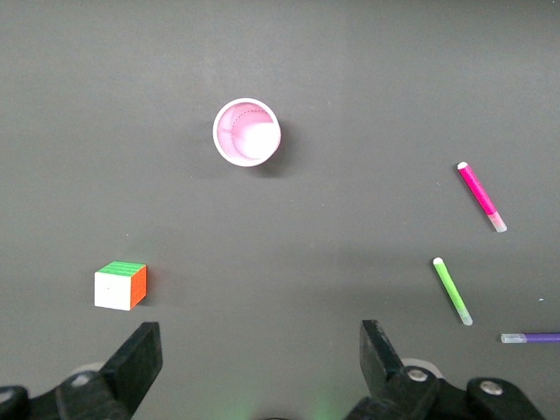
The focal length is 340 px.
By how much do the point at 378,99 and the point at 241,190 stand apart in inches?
10.26

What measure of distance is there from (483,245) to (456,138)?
0.183 meters

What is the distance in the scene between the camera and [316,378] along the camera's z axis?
0.620 meters

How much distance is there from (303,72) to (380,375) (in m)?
0.495

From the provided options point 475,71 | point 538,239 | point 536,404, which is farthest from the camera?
point 536,404

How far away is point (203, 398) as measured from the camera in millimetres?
643

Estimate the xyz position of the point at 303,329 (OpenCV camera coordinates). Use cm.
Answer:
(4.3, 21.2, 60.5)

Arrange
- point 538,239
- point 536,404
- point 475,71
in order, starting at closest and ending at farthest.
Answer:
point 475,71 → point 538,239 → point 536,404

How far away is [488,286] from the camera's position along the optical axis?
57.0 cm

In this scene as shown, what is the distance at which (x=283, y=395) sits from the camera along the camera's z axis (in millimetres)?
630

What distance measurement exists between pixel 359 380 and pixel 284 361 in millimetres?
141

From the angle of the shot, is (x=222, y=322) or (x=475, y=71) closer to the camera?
(x=475, y=71)

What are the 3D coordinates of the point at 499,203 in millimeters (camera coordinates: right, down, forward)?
(355, -10, 547)

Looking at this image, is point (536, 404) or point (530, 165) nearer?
point (530, 165)

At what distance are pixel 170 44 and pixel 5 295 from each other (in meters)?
0.543

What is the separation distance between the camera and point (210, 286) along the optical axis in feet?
1.977

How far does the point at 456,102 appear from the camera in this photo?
0.525 m

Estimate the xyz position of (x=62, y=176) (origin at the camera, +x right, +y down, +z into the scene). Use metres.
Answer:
(-0.371, -0.057, 0.585)

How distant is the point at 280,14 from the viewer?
0.519 metres

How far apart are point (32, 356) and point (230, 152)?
56.5 centimetres

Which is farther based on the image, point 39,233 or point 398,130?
point 39,233

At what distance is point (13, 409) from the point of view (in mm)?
94

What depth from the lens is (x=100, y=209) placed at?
0.590 metres
